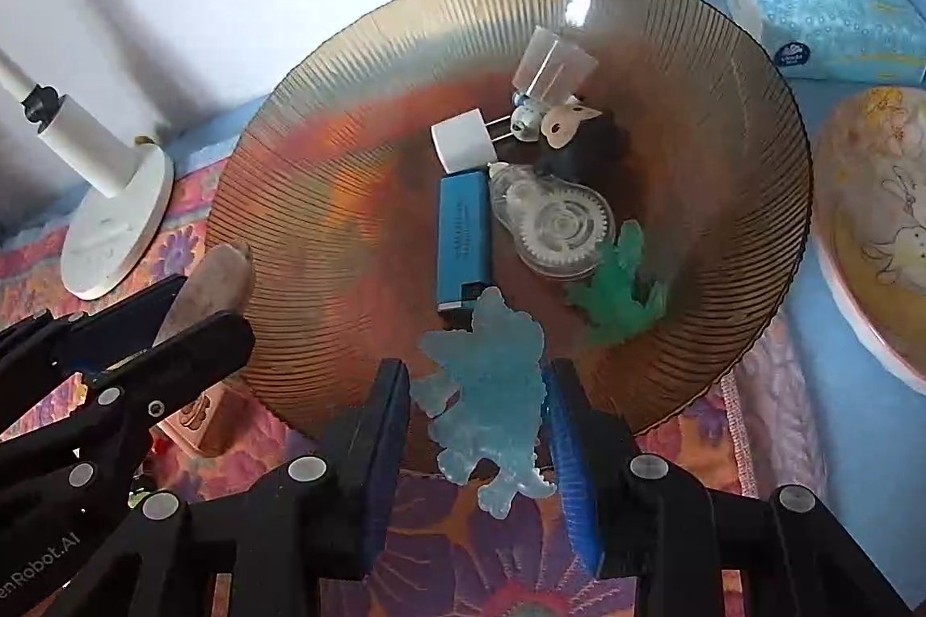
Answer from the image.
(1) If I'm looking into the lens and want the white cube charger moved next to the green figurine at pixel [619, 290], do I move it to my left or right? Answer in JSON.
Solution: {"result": "left"}
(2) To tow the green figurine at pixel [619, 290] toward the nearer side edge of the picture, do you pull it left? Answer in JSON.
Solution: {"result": "no"}
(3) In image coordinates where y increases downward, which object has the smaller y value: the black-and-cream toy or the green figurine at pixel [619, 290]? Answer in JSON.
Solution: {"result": "the black-and-cream toy"}
